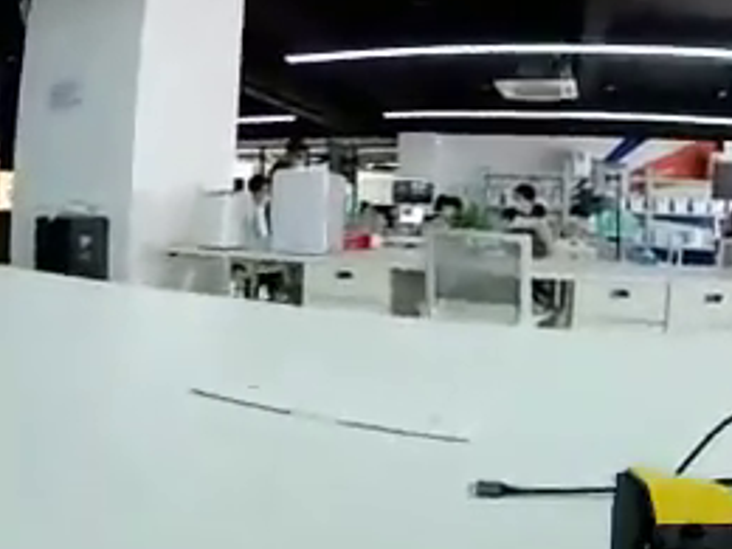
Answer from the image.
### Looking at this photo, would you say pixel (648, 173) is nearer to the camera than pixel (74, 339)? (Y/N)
N

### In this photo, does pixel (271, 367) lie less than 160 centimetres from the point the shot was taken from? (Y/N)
Y

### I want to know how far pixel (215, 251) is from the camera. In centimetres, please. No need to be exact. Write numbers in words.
Two hundred ninety-two centimetres

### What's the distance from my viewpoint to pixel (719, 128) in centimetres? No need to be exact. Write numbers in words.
Five hundred fifty-eight centimetres

